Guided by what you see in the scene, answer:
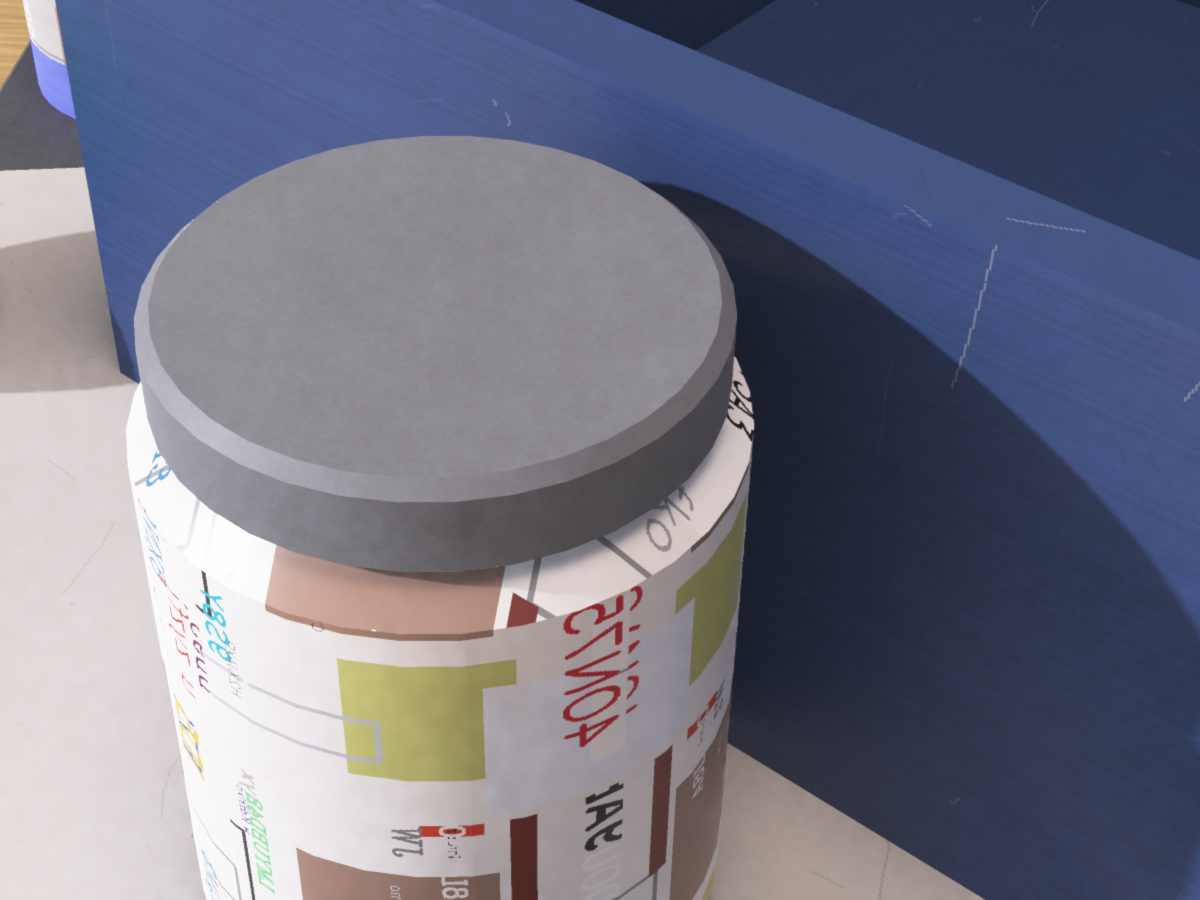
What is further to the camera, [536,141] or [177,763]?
[177,763]

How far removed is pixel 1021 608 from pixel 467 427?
9.4cm

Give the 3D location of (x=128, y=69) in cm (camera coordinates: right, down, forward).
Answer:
(-8.5, -6.8, 36.8)

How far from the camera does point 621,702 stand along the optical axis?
261 mm

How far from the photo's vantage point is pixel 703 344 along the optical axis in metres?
0.25

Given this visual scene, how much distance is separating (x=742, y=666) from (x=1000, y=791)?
4.9 centimetres

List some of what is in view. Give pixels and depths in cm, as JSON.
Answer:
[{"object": "jar", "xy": [445, 526], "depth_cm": 23.5}]

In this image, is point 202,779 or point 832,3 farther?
point 832,3

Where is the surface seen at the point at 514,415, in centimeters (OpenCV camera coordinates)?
(-1.0, -0.4, 24.1)

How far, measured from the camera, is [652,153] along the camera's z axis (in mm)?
292

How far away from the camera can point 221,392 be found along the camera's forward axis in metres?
0.24

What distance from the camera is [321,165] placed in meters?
0.28

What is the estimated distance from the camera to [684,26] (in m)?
0.52

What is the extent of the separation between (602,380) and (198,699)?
7.2cm

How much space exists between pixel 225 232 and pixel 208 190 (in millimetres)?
106

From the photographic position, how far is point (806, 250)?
11.09 inches

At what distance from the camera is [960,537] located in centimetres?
29.1

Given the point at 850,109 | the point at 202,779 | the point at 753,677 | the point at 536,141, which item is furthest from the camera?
the point at 850,109
